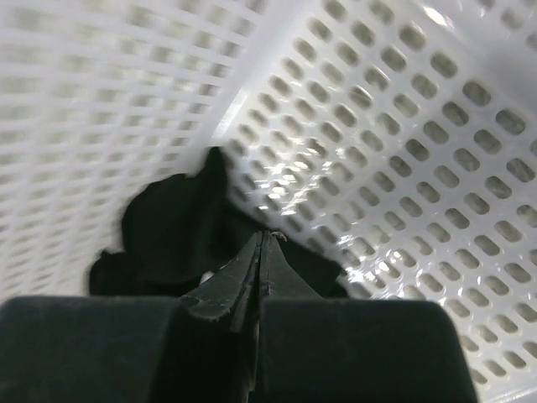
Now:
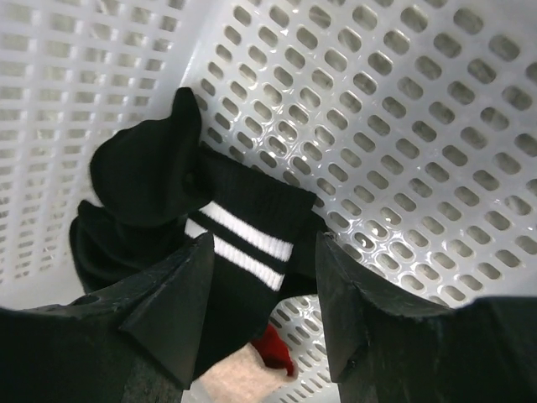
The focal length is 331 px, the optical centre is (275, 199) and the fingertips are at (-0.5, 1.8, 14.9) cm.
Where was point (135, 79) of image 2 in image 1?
[168, 138]
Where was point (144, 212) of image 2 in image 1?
[167, 272]
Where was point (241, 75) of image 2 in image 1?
[273, 141]
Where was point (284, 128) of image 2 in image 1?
[313, 197]
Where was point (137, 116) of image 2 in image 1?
[166, 169]
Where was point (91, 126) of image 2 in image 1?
[120, 180]
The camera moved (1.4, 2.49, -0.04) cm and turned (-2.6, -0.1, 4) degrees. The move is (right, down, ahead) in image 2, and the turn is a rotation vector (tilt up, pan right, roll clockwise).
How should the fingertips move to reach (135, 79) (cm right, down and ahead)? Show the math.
Same point in image 1: (168, 138)
Lens distortion: small
Without the rotation = (168, 138) rotated by (2.6, 0.1, -4) degrees = (163, 130)
Disparity in y = 130 − 79 = 51 px
Pixels from centre = 130 − 199 = -69 px
Depth = (focal length × move down − pixels from centre × move ahead) ÷ disparity = (331 × 2.49 − (-69) × (-0.04)) ÷ 51 = (824.19 − 2.76) ÷ 51 = 821.43 ÷ 51 = 16.1 cm
Right of the camera = (x − centre x) × depth ÷ focal length = (135 − 275) × 16.1 ÷ 331 = -6.8 cm
Down from the camera = (y − centre y) × depth ÷ focal length = (79 − 199) × 16.1 ÷ 331 = -5.8 cm
Offset = (right, down, depth) − fingertips = (-6.8, -5.8, 16.1) − (-0.5, 1.8, 14.9) = (-6.3, -7.6, 1.2) cm
Would the fingertips close on that exact spot? no
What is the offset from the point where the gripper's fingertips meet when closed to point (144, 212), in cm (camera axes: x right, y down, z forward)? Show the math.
Same point in image 1: (167, 272)
Lens distortion: small
Without the rotation = (167, 272) rotated by (2.6, 0.1, -4) degrees = (173, 264)
Disparity in y = 264 − 212 = 52 px
Pixels from centre = 264 − 199 = 65 px
Depth = (focal length × move down − pixels from centre × move ahead) ÷ disparity = (331 × 2.49 − 65 × (-0.04)) ÷ 52 = (824.19 − (-2.6)) ÷ 52 = 826.79 ÷ 52 = 15.9 cm
Right of the camera = (x − centre x) × depth ÷ focal length = (144 − 275) × 15.9 ÷ 331 = -6.3 cm
Down from the camera = (y − centre y) × depth ÷ focal length = (212 − 199) × 15.9 ÷ 331 = 0.6 cm
Offset = (right, down, depth) − fingertips = (-6.3, 0.6, 15.9) − (-0.5, 1.8, 14.9) = (-5.8, -1.2, 1.0) cm
Would the fingertips close on that exact spot? no
